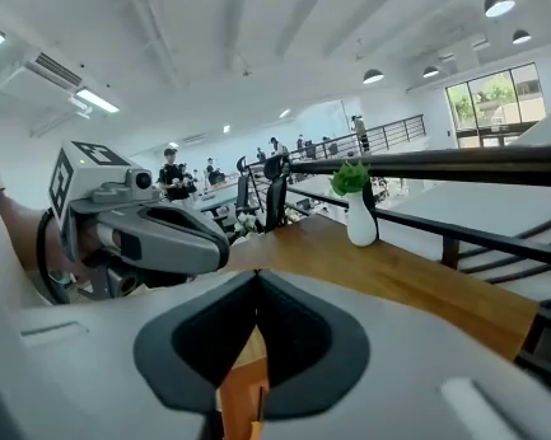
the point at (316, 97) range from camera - 458 cm
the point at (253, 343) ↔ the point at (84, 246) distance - 44 cm
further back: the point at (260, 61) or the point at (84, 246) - The point at (260, 61)
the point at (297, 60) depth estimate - 408 cm
